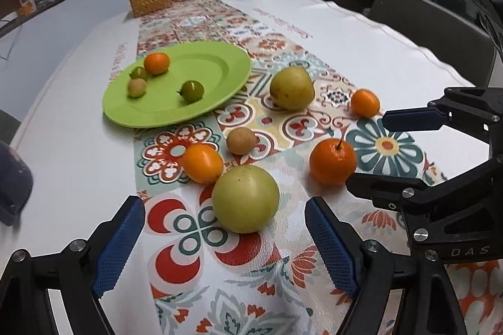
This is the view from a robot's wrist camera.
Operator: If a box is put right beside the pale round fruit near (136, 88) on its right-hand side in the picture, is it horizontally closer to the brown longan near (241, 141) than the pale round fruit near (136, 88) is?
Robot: yes
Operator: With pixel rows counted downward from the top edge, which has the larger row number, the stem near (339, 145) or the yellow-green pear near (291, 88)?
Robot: the stem
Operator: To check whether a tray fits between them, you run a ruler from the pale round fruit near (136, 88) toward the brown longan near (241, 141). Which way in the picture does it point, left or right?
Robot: right
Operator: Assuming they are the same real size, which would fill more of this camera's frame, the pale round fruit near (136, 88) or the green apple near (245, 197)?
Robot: the green apple
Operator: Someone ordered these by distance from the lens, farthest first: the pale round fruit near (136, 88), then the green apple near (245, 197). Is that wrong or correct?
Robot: correct
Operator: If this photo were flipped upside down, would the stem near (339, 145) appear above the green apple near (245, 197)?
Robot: no
